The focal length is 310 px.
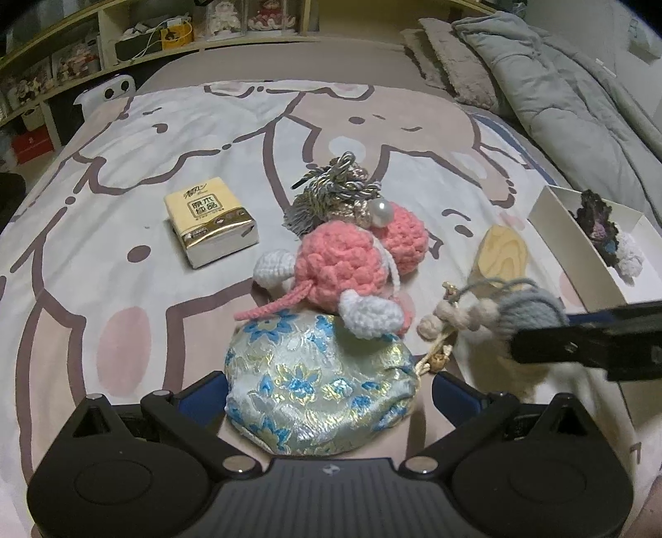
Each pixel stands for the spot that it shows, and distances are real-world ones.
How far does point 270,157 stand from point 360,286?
0.719 feet

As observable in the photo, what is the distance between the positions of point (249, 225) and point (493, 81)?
2.620 ft

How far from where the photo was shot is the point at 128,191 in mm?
245

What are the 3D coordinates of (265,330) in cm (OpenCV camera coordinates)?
(-3.3, 1.5, 15.6)

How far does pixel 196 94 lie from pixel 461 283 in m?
0.50

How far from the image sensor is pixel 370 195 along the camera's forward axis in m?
0.18

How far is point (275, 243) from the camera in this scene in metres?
0.23

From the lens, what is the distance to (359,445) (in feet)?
0.45

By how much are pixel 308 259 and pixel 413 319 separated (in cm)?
8.8

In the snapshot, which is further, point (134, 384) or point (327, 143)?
point (327, 143)

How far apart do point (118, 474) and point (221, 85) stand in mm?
576

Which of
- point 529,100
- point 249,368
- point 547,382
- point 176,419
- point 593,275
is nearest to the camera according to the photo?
point 176,419

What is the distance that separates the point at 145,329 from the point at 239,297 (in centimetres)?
6.6

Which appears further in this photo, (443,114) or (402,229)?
(443,114)

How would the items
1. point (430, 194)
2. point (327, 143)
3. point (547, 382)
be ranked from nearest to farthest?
point (547, 382) < point (430, 194) < point (327, 143)

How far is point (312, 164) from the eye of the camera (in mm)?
298

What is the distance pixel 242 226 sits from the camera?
0.21 metres

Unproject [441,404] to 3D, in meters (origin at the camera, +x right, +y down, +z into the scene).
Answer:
(0.049, 0.045, 0.124)

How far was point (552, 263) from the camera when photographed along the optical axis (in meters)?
0.26

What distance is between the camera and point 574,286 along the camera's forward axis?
0.24 metres

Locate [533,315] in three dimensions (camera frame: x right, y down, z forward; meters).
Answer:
(0.107, 0.008, 0.136)

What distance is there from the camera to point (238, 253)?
0.22 metres

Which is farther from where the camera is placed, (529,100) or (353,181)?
(529,100)
